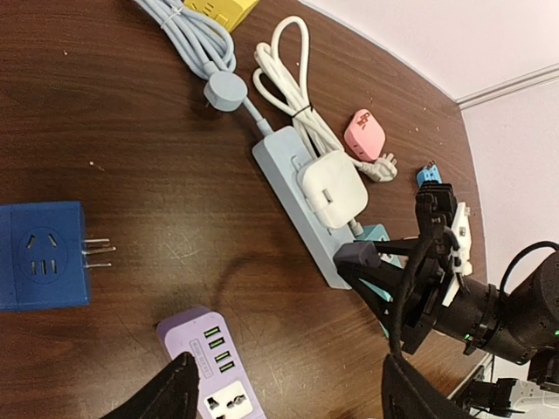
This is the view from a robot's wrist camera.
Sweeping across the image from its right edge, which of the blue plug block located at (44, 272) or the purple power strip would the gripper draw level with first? The purple power strip.
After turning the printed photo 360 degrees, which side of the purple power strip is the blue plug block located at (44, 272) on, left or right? Left.
